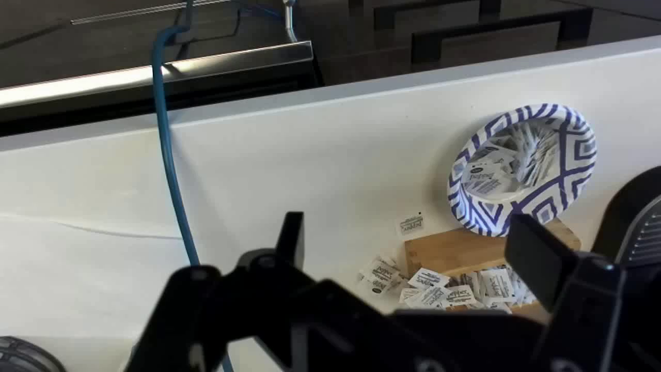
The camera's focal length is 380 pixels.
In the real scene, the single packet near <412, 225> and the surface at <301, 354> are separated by 14 inches, point to point.
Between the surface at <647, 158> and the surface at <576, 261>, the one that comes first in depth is the surface at <576, 261>.
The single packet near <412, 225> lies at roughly 17 inches from the camera.
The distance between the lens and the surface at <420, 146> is 15 inches.
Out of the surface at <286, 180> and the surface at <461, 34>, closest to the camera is the surface at <286, 180>.
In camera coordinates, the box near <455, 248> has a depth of 17 inches.
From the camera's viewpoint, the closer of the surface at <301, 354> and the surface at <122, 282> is the surface at <301, 354>.
